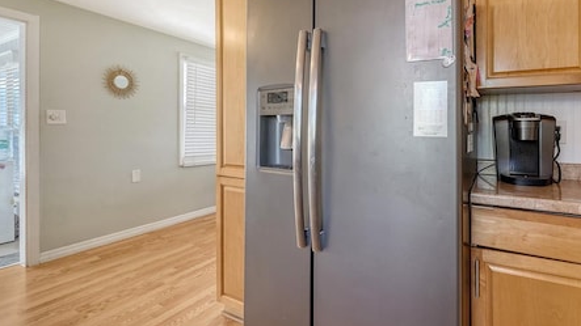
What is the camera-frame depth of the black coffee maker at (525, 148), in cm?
134.6
